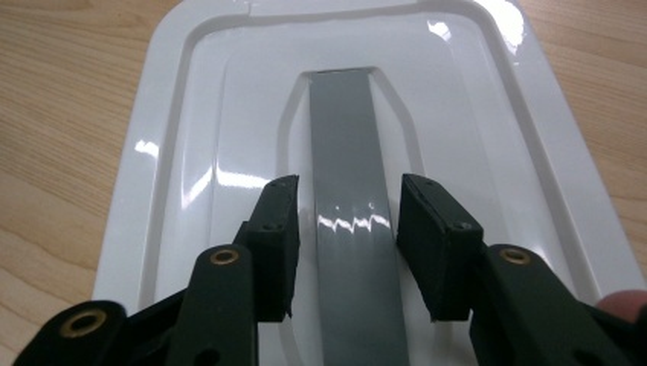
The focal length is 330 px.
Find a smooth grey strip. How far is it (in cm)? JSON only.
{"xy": [360, 301], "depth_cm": 8.6}
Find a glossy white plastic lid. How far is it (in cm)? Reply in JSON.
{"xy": [476, 127], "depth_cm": 12.9}
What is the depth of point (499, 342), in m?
0.060
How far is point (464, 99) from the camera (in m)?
0.134
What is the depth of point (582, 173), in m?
0.117
